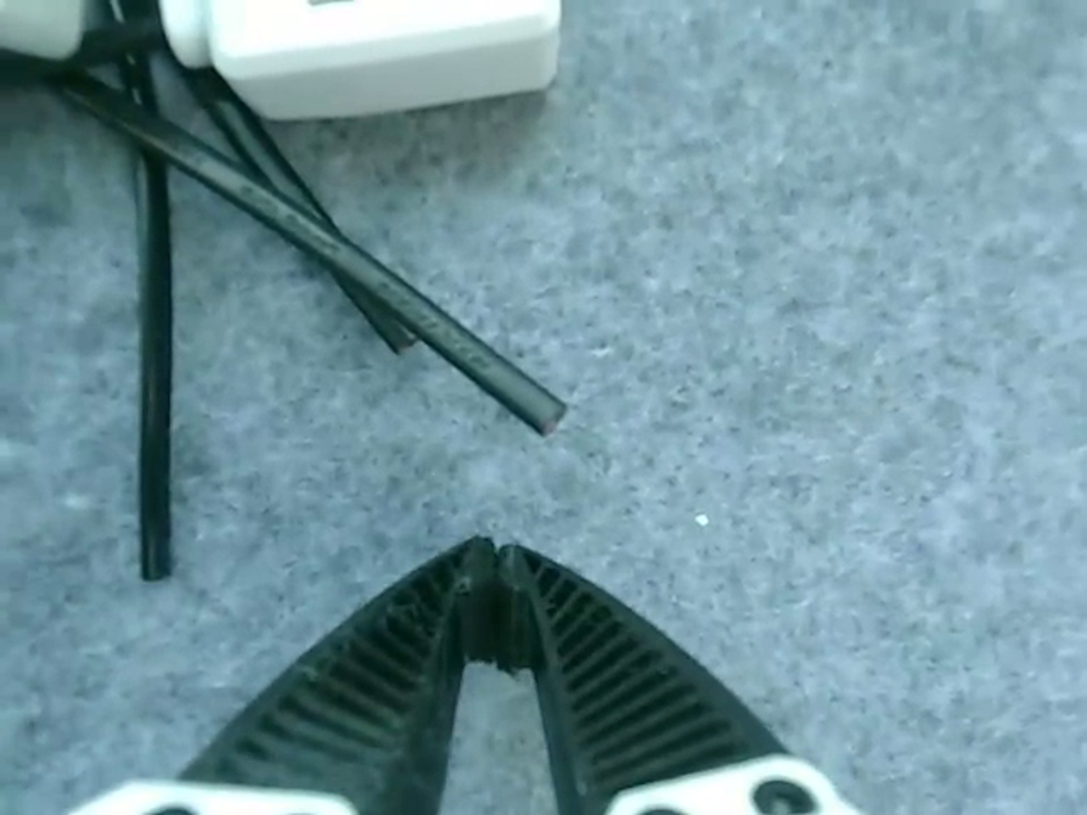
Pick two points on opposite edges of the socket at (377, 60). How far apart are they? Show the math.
True span: about 5.7 cm
Edge pixels: (179, 60), (557, 60)
Span in pixels = 557 - 179 = 378 px
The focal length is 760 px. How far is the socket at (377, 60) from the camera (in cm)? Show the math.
Depth = focal length * true span / span in pixels = 760 * 5.7 / 378 = 11.5 cm
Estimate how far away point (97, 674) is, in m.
0.13
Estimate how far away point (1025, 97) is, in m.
0.13
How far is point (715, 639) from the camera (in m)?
0.13
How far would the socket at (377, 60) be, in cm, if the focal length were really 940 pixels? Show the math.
Depth = focal length * true span / span in pixels = 940 * 5.7 / 378 = 14.2 cm
